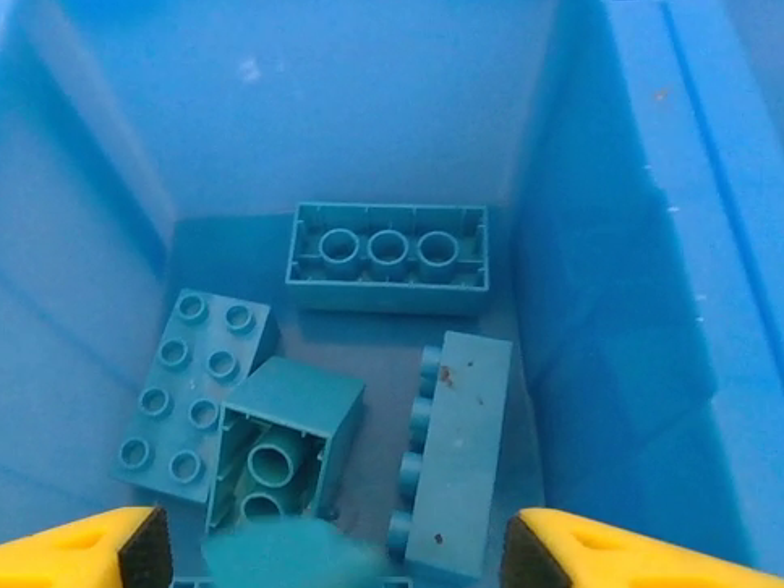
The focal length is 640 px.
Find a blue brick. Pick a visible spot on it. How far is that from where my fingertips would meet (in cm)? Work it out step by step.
Where the fingertips would meet: pixel (337, 538), depth ≈ 9.4 cm
Blue brick: pixel (446, 475), depth ≈ 16.4 cm
Ahead = object depth - fingertip depth = 16.4 - 9.4 = 7.0 cm
Right of the fingertips ≈ 2.9 cm
Down from the fingertips ≈ 1.0 cm
Distance = √(ahead² + right² + down²) = √(7.0² + 2.9² + 1.0²) = 7.6 cm
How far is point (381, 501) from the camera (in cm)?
18.8
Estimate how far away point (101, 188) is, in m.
0.186
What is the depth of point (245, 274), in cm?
22.6
